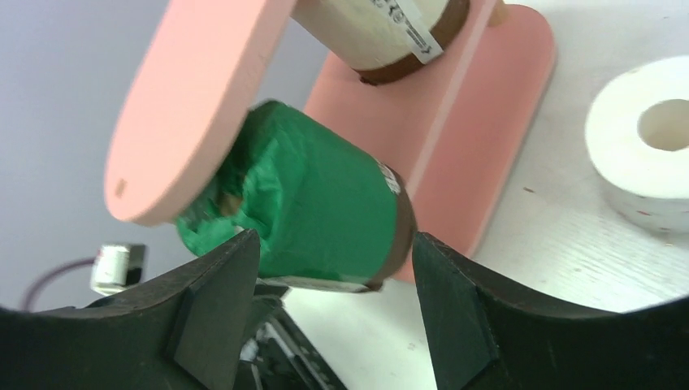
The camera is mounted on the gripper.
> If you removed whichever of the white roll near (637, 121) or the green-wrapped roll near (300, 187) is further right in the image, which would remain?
the green-wrapped roll
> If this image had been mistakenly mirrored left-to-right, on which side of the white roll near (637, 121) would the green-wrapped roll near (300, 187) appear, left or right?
right
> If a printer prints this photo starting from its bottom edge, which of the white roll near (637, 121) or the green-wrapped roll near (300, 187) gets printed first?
the green-wrapped roll
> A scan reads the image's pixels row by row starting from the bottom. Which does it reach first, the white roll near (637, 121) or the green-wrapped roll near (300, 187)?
the green-wrapped roll
